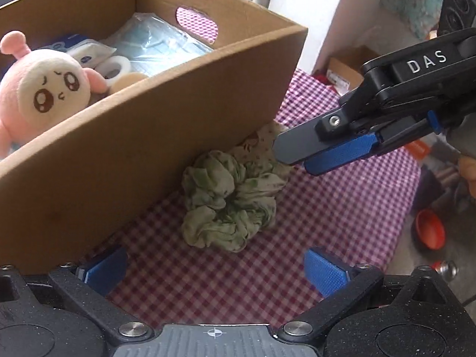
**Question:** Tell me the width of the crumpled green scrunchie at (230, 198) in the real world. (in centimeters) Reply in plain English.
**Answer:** In reality, the crumpled green scrunchie at (230, 198) is 6.7 cm wide.

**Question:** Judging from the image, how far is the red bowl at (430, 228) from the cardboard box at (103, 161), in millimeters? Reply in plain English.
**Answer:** A string stretched from the red bowl at (430, 228) to the cardboard box at (103, 161) would measure 1012 mm.

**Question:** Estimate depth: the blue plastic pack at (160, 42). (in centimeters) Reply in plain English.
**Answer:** Measured from the camera, the blue plastic pack at (160, 42) is 30.5 cm away.

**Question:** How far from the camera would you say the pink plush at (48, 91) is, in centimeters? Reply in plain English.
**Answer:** The estimated depth of the pink plush at (48, 91) from the camera is 18.2 cm.

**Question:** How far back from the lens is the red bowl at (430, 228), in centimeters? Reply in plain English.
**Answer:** The distance from the camera to the red bowl at (430, 228) is 74.3 cm.

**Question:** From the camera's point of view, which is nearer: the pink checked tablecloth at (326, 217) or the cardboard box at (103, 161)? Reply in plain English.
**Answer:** Of the pink checked tablecloth at (326, 217) and the cardboard box at (103, 161), the one in front from the camera's view is the cardboard box.

